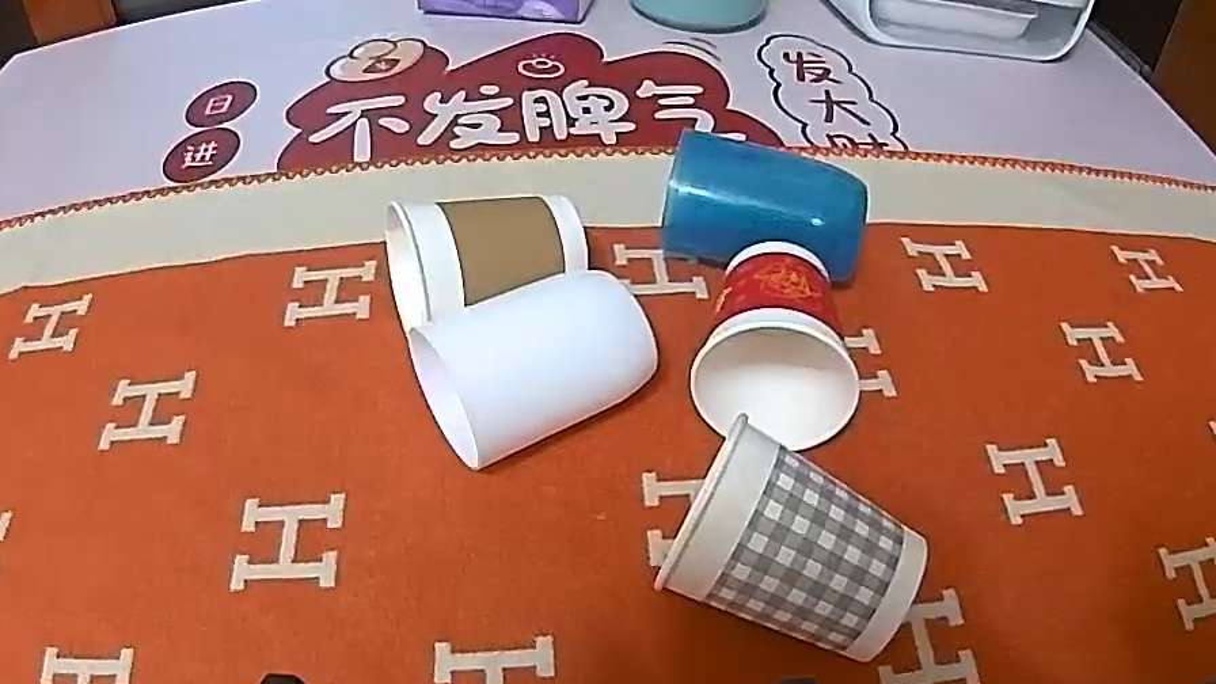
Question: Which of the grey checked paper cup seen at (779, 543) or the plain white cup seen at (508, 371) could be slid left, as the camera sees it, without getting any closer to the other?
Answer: the plain white cup

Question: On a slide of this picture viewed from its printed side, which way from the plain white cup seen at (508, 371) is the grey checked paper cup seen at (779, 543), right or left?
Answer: right

